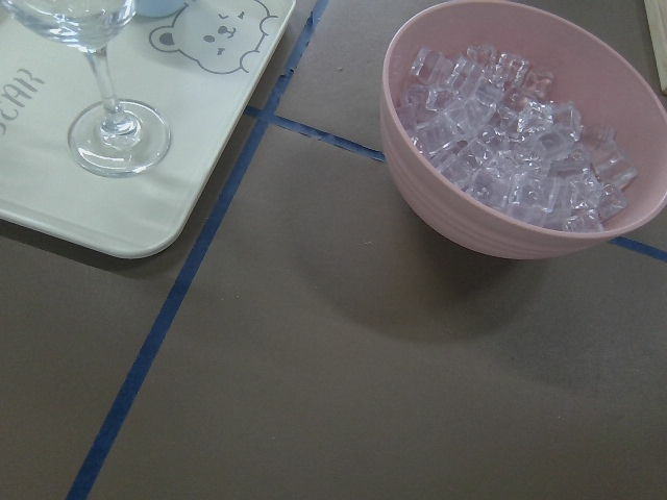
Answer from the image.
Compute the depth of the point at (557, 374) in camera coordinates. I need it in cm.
33.1

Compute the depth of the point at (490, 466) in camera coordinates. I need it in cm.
29.6

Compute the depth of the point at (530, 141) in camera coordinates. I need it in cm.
34.5

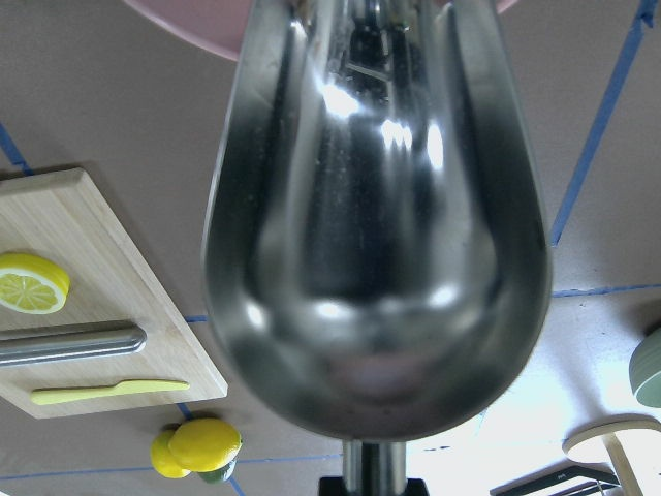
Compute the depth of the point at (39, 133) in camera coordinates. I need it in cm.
30.9

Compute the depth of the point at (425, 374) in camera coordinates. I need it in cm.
11.9

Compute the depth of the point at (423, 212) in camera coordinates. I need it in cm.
12.4

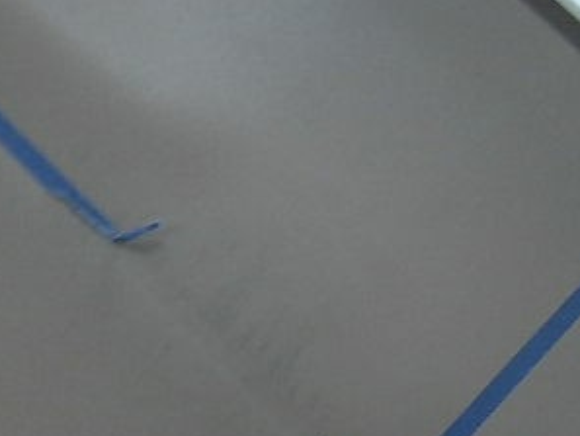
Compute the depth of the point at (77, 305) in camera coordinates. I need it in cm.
40.0

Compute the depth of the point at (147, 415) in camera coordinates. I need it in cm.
38.3

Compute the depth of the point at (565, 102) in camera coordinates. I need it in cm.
45.1

